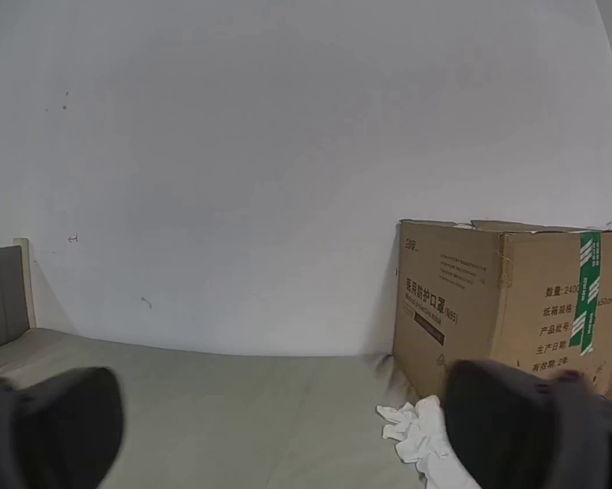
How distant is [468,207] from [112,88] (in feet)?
4.764

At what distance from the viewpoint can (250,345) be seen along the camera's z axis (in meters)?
1.157

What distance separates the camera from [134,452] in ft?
1.806

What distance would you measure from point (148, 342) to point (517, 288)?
1.200 metres

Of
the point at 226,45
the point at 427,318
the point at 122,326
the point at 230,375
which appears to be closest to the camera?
the point at 427,318

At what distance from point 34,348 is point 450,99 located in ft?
5.983

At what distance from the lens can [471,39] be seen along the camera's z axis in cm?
107.6

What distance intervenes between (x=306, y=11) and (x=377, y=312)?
1166mm

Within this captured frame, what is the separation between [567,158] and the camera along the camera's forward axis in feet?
3.767

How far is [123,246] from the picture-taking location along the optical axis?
1.099 meters

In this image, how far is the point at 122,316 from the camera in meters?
1.125

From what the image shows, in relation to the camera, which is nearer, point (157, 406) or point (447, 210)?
point (157, 406)

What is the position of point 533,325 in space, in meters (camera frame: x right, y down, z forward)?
(0.455, 0.172, 0.550)

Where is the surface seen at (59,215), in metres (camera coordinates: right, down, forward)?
(-0.986, -0.094, 1.071)

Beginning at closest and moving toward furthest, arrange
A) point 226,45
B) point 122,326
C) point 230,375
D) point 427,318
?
point 427,318
point 230,375
point 226,45
point 122,326

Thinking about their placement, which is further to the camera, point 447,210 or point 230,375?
point 447,210

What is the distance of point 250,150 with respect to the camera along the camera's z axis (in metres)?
1.088

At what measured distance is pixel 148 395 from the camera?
78.6 centimetres

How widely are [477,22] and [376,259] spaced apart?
3.634 feet

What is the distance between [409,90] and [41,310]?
176.5cm

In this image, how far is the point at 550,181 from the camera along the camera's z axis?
1155 mm

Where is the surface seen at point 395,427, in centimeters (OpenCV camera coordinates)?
(21.4, 43.8, 69.6)

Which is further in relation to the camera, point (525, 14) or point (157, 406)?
point (525, 14)
